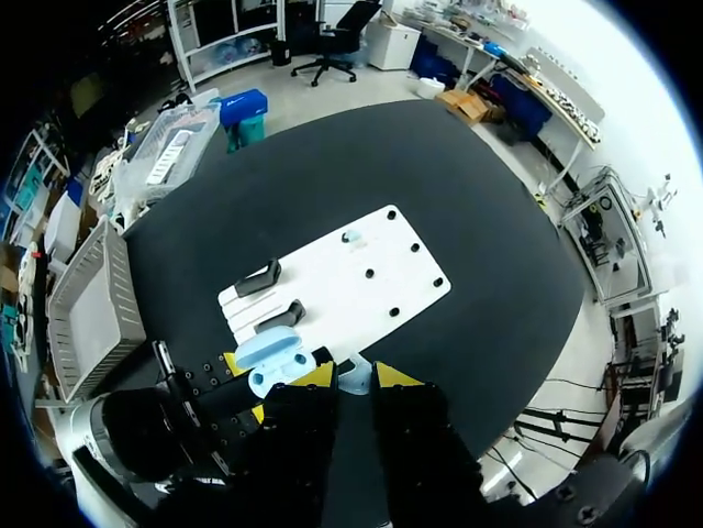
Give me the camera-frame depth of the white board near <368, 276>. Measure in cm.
30.6 cm
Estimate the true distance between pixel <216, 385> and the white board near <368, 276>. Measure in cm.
22.4 cm
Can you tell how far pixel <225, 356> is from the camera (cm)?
14.2 cm
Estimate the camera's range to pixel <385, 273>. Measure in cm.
31.6 cm
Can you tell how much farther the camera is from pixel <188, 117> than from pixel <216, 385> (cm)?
34.1 cm
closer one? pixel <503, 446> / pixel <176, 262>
Pixel <176, 262>
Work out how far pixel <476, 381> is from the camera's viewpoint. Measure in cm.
29.4 cm
